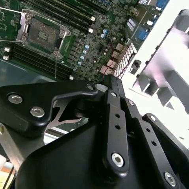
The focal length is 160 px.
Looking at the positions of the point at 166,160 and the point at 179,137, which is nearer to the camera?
the point at 166,160

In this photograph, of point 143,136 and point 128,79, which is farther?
point 128,79

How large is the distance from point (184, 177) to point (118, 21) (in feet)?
0.960

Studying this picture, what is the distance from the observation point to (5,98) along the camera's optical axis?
0.073 metres

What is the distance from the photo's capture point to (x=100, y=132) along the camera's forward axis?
83 mm

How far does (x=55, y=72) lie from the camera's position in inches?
14.49

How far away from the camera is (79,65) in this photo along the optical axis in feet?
1.174

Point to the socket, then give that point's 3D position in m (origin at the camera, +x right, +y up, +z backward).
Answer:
(40, 33), at (-0.112, 0.127, -0.325)

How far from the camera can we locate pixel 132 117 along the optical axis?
0.104m

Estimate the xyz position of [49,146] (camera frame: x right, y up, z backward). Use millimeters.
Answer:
(-18, -21, -64)

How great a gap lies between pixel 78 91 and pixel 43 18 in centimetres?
27.2

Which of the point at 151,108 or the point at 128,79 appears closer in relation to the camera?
the point at 128,79

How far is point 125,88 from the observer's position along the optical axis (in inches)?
16.04

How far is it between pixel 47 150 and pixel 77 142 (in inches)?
0.56

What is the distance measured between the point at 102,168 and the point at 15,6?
35.2cm

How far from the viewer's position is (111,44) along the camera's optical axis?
32.6 centimetres

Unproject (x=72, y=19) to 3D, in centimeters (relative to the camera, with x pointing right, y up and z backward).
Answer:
(-4.3, 14.8, -30.8)

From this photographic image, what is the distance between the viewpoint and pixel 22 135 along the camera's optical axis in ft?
0.234
